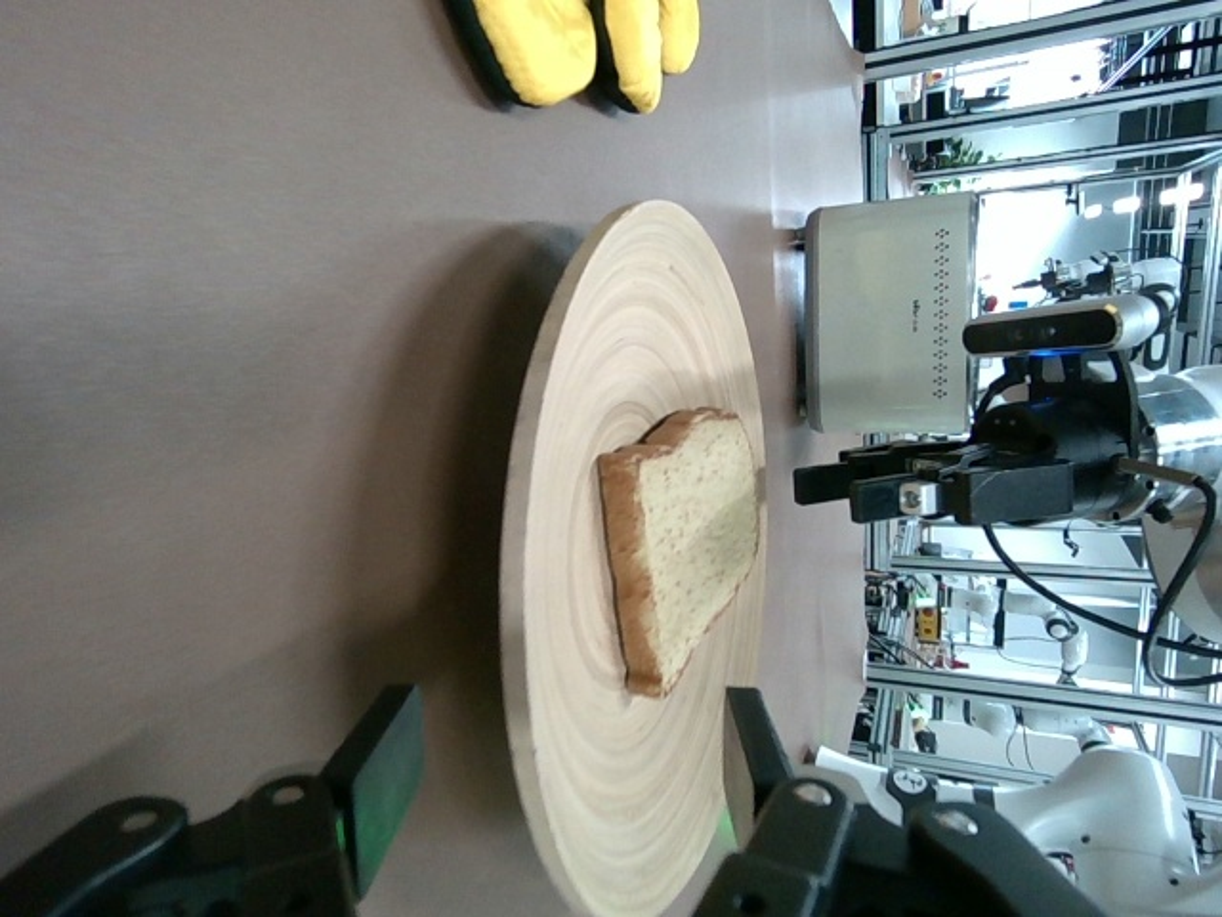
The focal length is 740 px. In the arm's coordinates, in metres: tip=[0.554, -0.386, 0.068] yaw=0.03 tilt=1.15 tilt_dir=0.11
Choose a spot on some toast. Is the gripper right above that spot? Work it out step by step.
Toast: at (688, 537)
Spot straight below the gripper: (318, 704)
Gap right in the image ~ 0.201 m
Gap up in the image ~ 0.023 m
Image right, in the arm's axes = (cos(yaw), sin(yaw)) = (cos(0.03), sin(0.03)) = (1.000, 0.030)
Image up, in the arm's axes = (-sin(yaw), cos(yaw)) = (-0.030, 1.000)
Move = gap right * image right + gap up * image up = 0.201 * (1.000, 0.030) + 0.023 * (-0.030, 1.000) = (0.200, 0.029) m
Target = tip + move = (0.554, -0.386) + (0.200, 0.029) = (0.754, -0.357) m
Length of the move = sqrt(0.200**2 + 0.029**2) = 0.202 m
Lined up (within 0.02 m)? 0.202 >= 0.02, so no
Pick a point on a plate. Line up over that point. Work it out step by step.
Plate: at (587, 480)
Spot straight below the gripper: (318, 704)
Gap right in the image ~ 0.133 m
Gap up in the image ~ 0.054 m
Image right, in the arm's axes = (cos(yaw), sin(yaw)) = (cos(0.03), sin(0.03)) = (1.000, 0.030)
Image up, in the arm's axes = (-sin(yaw), cos(yaw)) = (-0.030, 1.000)
Move = gap right * image right + gap up * image up = 0.133 * (1.000, 0.030) + 0.054 * (-0.030, 1.000) = (0.131, 0.058) m
Target = tip + move = (0.554, -0.386) + (0.131, 0.058) = (0.685, -0.328) m
Length of the move = sqrt(0.131**2 + 0.058**2) = 0.143 m
Lined up before moving (within 0.02 m)? 0.143 >= 0.02, so no
